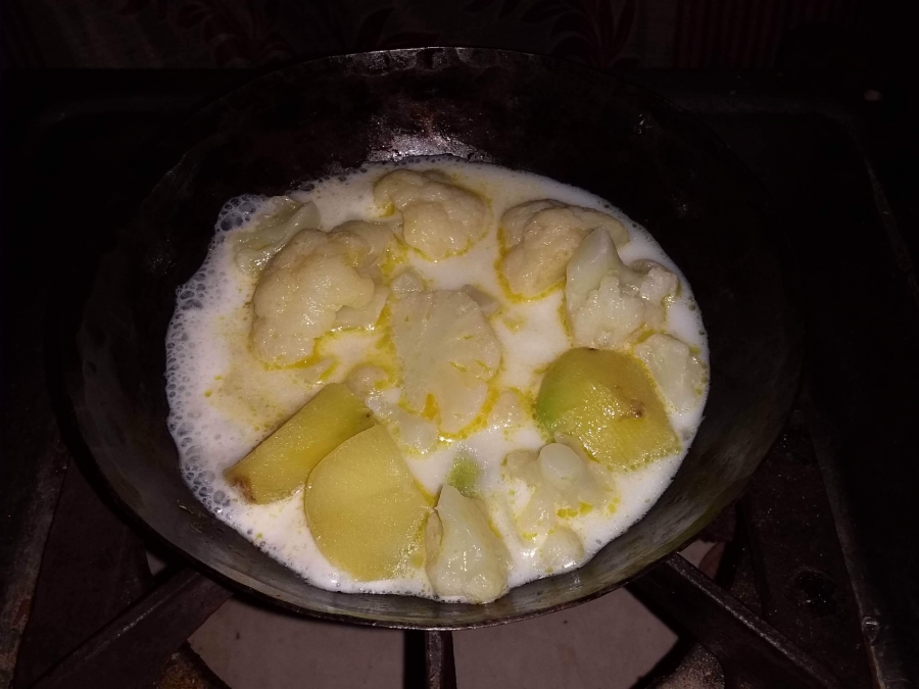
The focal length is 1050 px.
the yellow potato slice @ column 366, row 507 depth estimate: 34.9 cm
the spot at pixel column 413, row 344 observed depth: 39.1 cm
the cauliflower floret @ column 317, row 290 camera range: 39.4 cm
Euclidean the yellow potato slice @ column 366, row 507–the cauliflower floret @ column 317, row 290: 9.0 cm
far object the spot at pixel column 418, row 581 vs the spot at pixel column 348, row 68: The spot at pixel column 348, row 68
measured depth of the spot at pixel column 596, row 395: 36.7 cm
